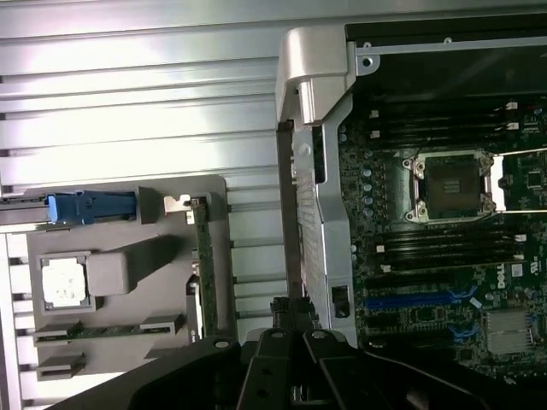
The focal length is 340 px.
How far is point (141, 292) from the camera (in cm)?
37.1
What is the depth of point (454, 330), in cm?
35.5
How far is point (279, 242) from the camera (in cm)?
37.6
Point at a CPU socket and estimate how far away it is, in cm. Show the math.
Pixel: (450, 183)
Edge pixels: (411, 188), (491, 185)
Span in pixels = √((491 - 411)² + (188 - 185)²) = 80 px
True span ≈ 8.4 cm
Depth = focal length × true span / span in pixels = 340 × 8.4 / 80 = 35.7 cm
